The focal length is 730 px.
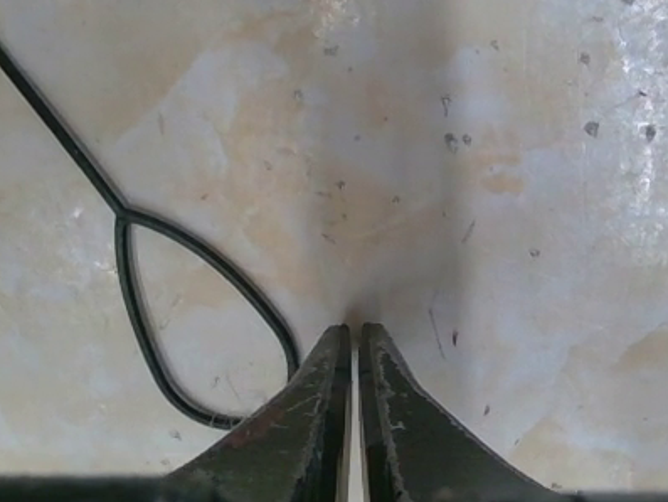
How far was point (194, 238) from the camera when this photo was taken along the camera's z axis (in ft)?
0.49

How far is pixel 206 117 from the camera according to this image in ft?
0.45

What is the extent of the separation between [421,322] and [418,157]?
3.5 cm

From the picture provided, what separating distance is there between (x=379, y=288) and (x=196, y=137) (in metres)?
0.05

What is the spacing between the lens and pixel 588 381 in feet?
0.48

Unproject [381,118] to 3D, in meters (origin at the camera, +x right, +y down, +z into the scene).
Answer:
(0.009, -0.024, 0.132)

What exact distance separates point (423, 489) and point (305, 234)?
0.08m

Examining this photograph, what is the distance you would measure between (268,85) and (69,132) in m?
0.04

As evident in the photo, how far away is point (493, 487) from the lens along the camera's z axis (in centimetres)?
7.2

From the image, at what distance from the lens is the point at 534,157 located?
131 millimetres

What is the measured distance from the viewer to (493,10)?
12.2 centimetres

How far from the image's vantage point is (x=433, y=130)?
0.13m

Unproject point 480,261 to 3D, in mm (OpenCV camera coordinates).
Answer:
(29, 2, 141)

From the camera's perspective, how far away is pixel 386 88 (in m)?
0.13

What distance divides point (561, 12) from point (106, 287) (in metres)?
0.10

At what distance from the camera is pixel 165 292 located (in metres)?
0.15

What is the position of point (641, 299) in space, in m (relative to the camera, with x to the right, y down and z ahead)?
(0.060, 0.009, 0.138)

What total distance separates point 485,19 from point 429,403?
6.6cm

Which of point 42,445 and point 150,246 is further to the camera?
point 42,445

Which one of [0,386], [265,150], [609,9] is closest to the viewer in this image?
[609,9]

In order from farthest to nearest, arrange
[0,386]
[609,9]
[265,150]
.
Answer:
[0,386] → [265,150] → [609,9]

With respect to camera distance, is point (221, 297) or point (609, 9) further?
point (221, 297)

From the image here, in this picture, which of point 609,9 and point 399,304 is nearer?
point 609,9
